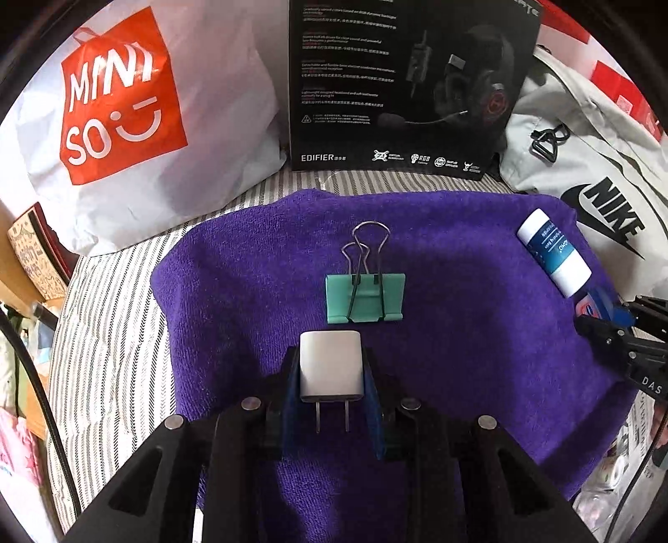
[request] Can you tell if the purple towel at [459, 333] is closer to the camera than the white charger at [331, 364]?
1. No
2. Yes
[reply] 1. No
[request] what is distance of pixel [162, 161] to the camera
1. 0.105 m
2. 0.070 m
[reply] 1. 0.105 m
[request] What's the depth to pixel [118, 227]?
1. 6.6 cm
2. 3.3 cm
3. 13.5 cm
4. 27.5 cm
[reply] 3. 13.5 cm
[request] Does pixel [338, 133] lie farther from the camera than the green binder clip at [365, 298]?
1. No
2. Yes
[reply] 2. Yes
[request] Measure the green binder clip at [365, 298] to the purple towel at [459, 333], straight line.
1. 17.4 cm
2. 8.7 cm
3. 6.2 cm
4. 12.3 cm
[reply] 3. 6.2 cm
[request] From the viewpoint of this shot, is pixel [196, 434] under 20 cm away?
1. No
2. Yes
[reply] 2. Yes
